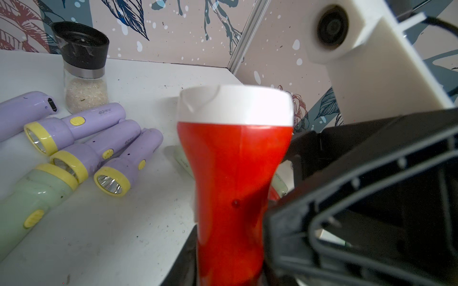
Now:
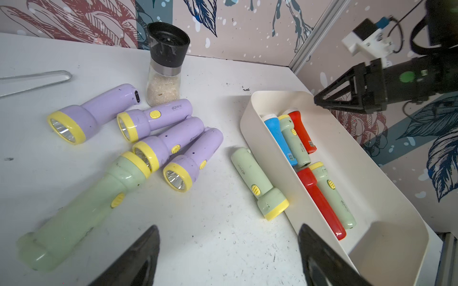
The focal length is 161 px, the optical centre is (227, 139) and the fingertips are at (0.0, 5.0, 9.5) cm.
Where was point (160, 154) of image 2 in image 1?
[87, 160]
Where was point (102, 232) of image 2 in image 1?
[16, 259]
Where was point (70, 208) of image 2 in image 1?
out of view
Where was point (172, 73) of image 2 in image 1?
[94, 76]
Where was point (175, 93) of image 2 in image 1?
[102, 98]
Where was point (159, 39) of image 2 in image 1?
[70, 40]
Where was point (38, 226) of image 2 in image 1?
out of view
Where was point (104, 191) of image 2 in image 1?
[13, 212]
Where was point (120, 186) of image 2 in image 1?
[36, 202]
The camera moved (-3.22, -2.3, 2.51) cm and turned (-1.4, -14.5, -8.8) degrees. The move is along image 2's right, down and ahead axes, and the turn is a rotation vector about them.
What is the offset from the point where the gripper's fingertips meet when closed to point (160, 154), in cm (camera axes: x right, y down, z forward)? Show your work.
Same point in image 1: (87, 160)
Lens distortion: small
Without the rotation = (87, 160) rotated by (1.4, 14.5, 8.8) degrees = (146, 138)
Parallax in y = 138 - 154 = -16 px
Pixels from centre = 138 - 139 = -1 px
Depth = (focal length · move down - pixels from centre · move ahead) / parallax = (161 · (-2.3) - (-1) · 2.51) / (-16) = (-370.3 - (-2.51)) / (-16) = -367.79 / (-16) = 23.0 cm
Right of the camera ≈ -9.6 cm
Down from the camera ≈ 1.9 cm
From the fingertips = (right, down, depth) - fingertips = (-9.6, 1.9, 23.0) - (0.0, 5.0, 9.5) = (-9.6, -3.1, 13.5) cm
Between the fingers? no
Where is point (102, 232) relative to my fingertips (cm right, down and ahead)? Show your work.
Same point in image 1: (16, 259)
Lens distortion: small
Without the rotation = (16, 259) rotated by (1.4, 14.5, 8.8) degrees = (92, 203)
Parallax in y = 203 - 232 = -29 px
Pixels from centre = 203 - 139 = 64 px
Depth = (focal length · move down - pixels from centre · move ahead) / parallax = (161 · (-2.3) - 64 · 2.51) / (-29) = (-370.3 - 160.64) / (-29) = -530.94 / (-29) = 18.3 cm
Right of the camera ≈ -14.3 cm
Down from the camera ≈ 9.9 cm
From the fingertips = (right, down, depth) - fingertips = (-14.3, 9.9, 18.3) - (0.0, 5.0, 9.5) = (-14.3, 4.9, 8.8) cm
Between the fingers? no
